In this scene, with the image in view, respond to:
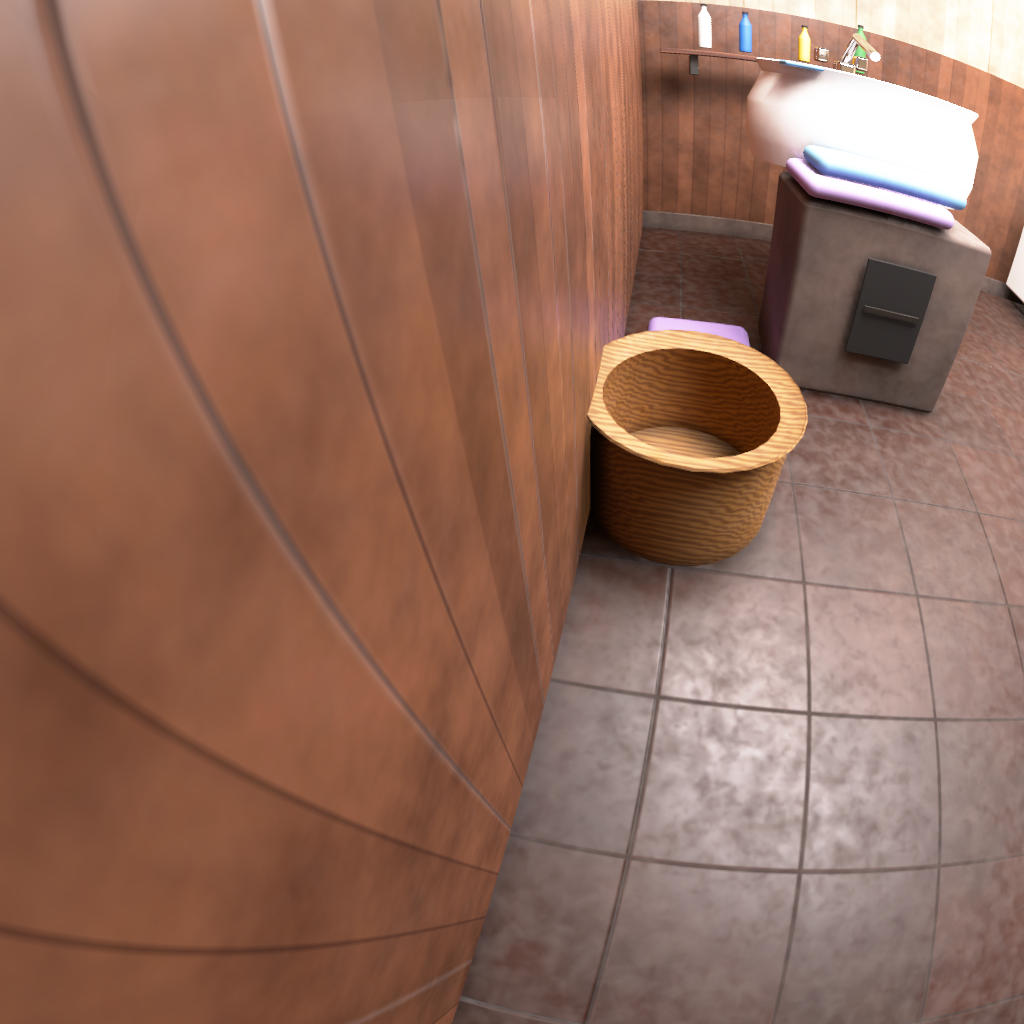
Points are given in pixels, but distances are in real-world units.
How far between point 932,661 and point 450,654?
3.464 ft

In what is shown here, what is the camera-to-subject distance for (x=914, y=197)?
92.2 centimetres

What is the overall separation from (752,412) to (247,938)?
1267 mm

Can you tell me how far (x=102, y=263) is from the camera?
89mm

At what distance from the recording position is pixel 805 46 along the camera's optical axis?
1378 mm

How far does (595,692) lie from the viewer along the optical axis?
921mm

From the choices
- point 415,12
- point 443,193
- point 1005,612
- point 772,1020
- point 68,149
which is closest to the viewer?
point 68,149

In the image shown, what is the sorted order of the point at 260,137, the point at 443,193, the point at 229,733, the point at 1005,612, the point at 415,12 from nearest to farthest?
the point at 260,137 < the point at 229,733 < the point at 415,12 < the point at 443,193 < the point at 1005,612

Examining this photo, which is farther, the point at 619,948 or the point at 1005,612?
the point at 1005,612

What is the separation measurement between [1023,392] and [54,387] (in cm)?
255.4

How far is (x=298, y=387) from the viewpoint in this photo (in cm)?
17.7

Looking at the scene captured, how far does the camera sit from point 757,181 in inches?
84.71

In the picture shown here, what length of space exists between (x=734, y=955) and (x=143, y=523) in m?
0.942

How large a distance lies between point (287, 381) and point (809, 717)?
1001mm

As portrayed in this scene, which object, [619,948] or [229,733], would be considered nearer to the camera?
[229,733]

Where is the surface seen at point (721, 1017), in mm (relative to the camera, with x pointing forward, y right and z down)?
(500, 324, 781)

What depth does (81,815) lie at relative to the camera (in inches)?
3.59

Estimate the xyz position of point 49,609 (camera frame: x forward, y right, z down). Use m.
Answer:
(0.089, -0.109, 0.023)

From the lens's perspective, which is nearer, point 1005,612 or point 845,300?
point 1005,612

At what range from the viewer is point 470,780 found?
47.9cm

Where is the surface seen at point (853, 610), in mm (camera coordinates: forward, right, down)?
(948, 726, 209)

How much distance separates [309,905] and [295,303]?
27.7 centimetres

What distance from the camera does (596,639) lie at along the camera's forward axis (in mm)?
993
